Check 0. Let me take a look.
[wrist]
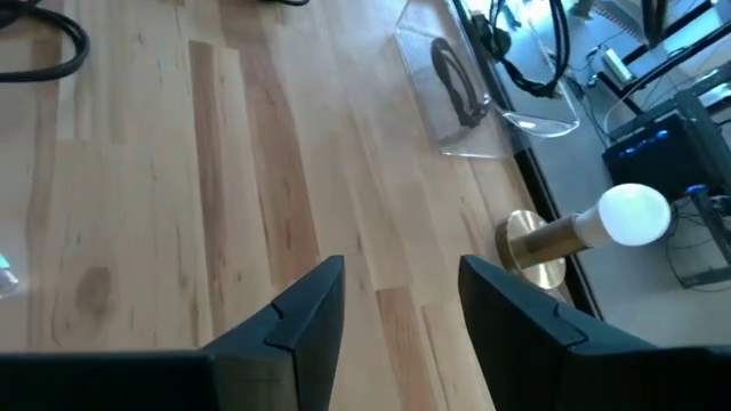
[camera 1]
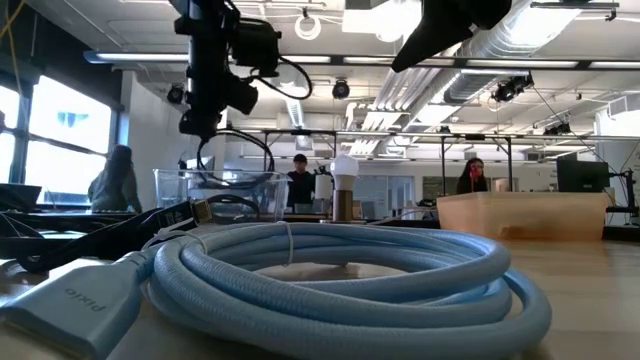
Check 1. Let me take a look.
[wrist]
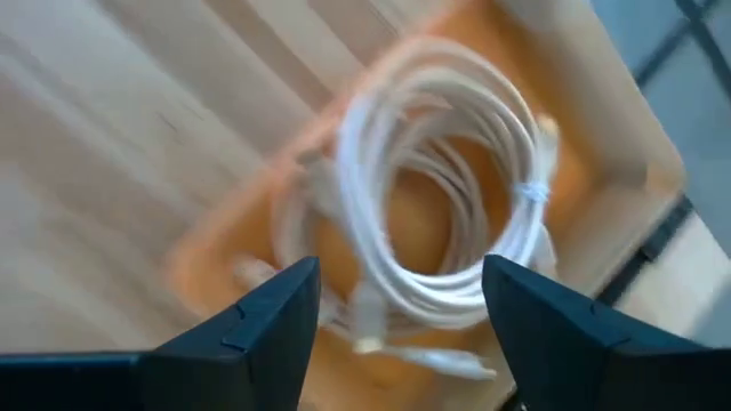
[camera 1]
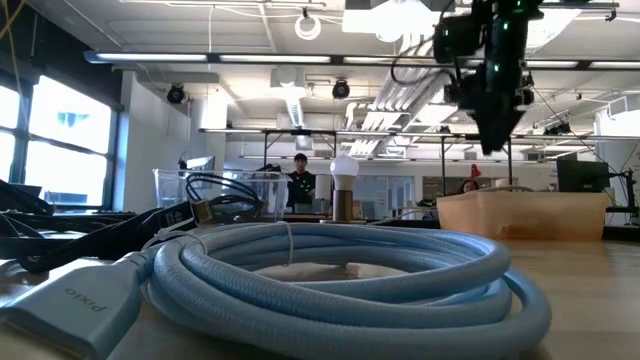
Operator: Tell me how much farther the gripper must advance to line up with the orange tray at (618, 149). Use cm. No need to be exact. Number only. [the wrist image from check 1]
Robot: 16
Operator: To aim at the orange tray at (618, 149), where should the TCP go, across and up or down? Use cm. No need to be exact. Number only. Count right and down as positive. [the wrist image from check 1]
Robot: [16, 0]
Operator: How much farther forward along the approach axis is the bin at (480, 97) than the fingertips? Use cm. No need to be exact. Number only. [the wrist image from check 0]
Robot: 33
